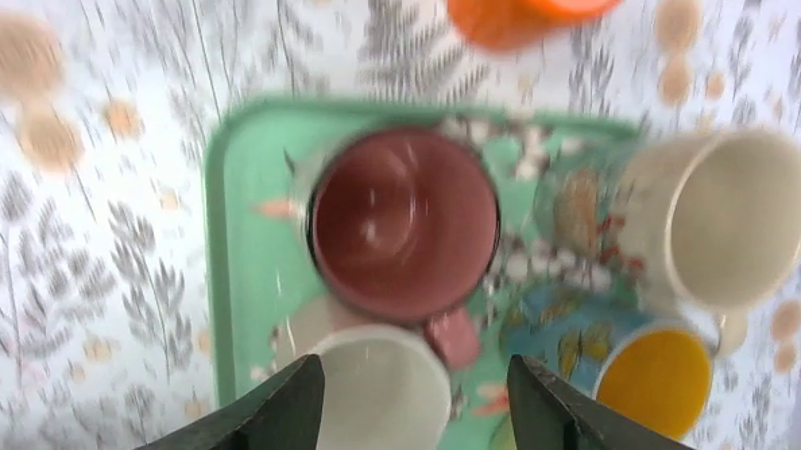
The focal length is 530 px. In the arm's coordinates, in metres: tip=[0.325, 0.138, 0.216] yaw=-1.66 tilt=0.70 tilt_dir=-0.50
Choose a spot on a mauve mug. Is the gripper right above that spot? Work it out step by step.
Mauve mug: pixel (405, 208)
Where the gripper would land: (351, 304)
Offset right in the image ≈ 0.058 m
Offset up in the image ≈ 0.032 m
Image right, in the arm's axes = (cos(yaw), sin(yaw)) = (cos(-1.66), sin(-1.66)) = (-0.089, -0.996)
Image up, in the arm's axes = (-sin(yaw), cos(yaw)) = (0.996, -0.089)
Move = offset right * image right + offset up * image up = 0.058 * (-0.089, -0.996) + 0.032 * (0.996, -0.089) = (0.027, -0.061) m
Goal = tip + move = (0.325, 0.138) + (0.027, -0.061) = (0.352, 0.077) m
Distance to move = sqrt(0.027^2 + (-0.061)^2) = 0.067 m
Lined up (within 0.02 m)? 0.067 >= 0.02, so no
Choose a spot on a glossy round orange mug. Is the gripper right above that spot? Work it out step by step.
Glossy round orange mug: pixel (503, 12)
Where the gripper would land: (351, 304)
Offset right in the image ≈ 0.100 m
Offset up in the image ≈ 0.137 m
Image right, in the arm's axes = (cos(yaw), sin(yaw)) = (cos(-1.66), sin(-1.66)) = (-0.089, -0.996)
Image up, in the arm's axes = (-sin(yaw), cos(yaw)) = (0.996, -0.089)
Move = offset right * image right + offset up * image up = 0.100 * (-0.089, -0.996) + 0.137 * (0.996, -0.089) = (0.128, -0.112) m
Goal = tip + move = (0.325, 0.138) + (0.128, -0.112) = (0.453, 0.026) m
Distance to move = sqrt(0.128^2 + (-0.112)^2) = 0.170 m
Lined up (within 0.02 m)? 0.170 >= 0.02, so no
